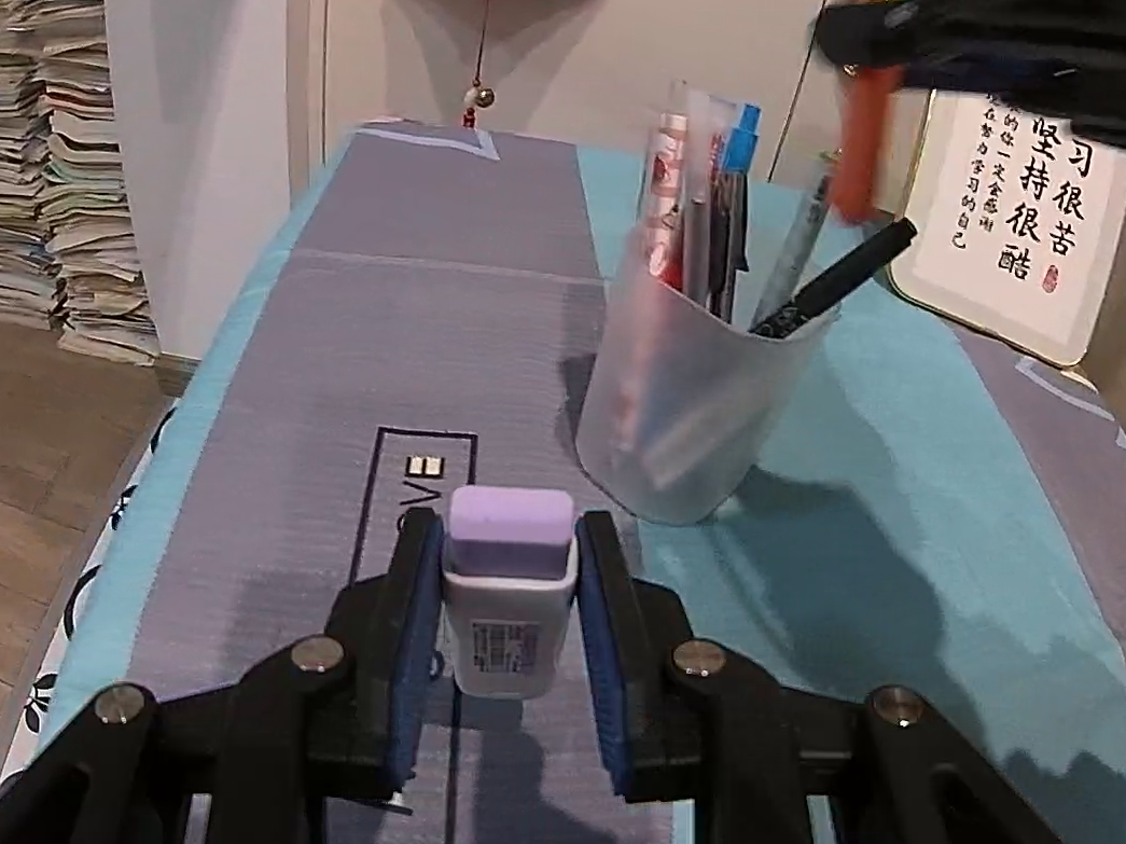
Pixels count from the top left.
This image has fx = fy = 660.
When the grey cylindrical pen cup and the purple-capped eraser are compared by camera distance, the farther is the grey cylindrical pen cup.
